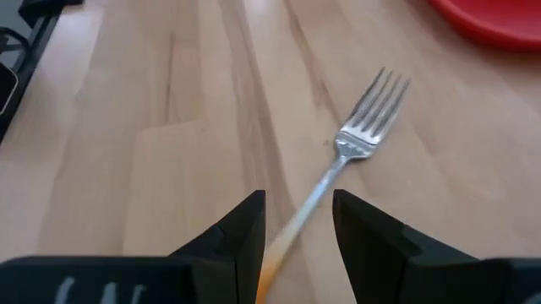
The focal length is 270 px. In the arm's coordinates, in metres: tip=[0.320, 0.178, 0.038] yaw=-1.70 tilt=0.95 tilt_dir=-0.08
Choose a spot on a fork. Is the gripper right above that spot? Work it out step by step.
Fork: pixel (361, 133)
Where the gripper would land: (297, 232)
Error right in the image ~ 0.045 m
Error up in the image ~ 0.065 m
Image right, in the arm's axes = (cos(yaw), sin(yaw)) = (cos(-1.70), sin(-1.70)) = (-0.129, -0.992)
Image up, in the arm's axes = (-sin(yaw), cos(yaw)) = (0.992, -0.129)
Move = error right * image right + error up * image up = 0.045 * (-0.129, -0.992) + 0.065 * (0.992, -0.129) = (0.059, -0.053) m
New position = tip + move = (0.320, 0.178) + (0.059, -0.053) = (0.379, 0.125) m
Distance to move = sqrt(0.059**2 + (-0.053)**2) = 0.079 m
Lined up (within 0.02 m)? 0.079 >= 0.02, so no
